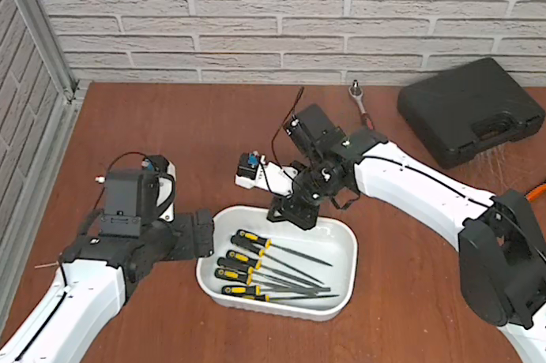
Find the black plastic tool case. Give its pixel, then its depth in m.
(459, 114), 1.139 m
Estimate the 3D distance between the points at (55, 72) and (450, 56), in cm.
83.4
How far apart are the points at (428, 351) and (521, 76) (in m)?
0.66
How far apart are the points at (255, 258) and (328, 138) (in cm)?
27.1
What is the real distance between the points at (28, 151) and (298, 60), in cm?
56.9
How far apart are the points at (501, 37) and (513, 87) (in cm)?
10.8
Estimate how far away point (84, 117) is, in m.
1.17
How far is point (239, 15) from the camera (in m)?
1.13
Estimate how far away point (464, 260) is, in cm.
60.7
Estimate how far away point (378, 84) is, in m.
1.25
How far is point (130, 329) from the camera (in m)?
0.90
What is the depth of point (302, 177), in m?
0.86
